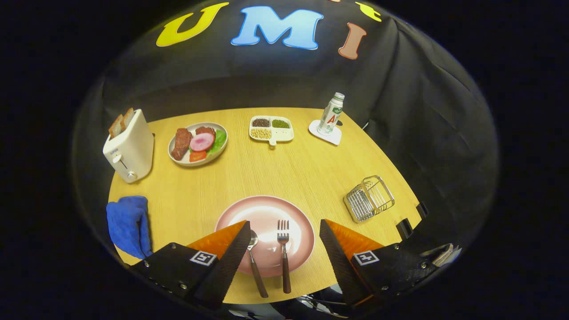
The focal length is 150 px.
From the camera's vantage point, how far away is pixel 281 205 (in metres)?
0.311

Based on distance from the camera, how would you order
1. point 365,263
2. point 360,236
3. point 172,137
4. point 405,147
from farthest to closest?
point 405,147 → point 172,137 → point 360,236 → point 365,263

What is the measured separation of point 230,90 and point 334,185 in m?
0.598

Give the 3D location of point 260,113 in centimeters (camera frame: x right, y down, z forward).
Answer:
(-12.6, -27.8, 62.8)

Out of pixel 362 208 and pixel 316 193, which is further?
pixel 316 193

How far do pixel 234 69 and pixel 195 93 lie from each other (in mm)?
206

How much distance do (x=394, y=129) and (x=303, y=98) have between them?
2.074 ft

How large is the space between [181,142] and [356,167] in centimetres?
59.8

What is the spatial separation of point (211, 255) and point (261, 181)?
12.08 inches

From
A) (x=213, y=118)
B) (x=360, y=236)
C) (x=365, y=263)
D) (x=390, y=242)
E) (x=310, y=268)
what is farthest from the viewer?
(x=213, y=118)

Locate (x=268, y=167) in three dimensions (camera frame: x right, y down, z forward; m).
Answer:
(-0.054, 0.006, 0.408)

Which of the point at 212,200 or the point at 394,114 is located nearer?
the point at 212,200

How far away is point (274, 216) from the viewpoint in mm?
298

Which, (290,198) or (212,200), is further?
(290,198)

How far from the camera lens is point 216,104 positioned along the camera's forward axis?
55.2cm

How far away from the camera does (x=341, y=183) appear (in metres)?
0.417

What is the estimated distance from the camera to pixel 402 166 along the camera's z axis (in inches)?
29.23

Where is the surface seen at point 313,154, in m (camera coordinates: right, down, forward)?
(0.086, -0.043, 0.489)

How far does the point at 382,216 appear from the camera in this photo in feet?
1.159

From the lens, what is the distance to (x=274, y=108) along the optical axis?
0.678 meters

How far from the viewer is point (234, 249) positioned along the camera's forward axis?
0.293ft

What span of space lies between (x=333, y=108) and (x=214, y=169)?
0.461 metres

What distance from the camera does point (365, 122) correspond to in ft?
3.050
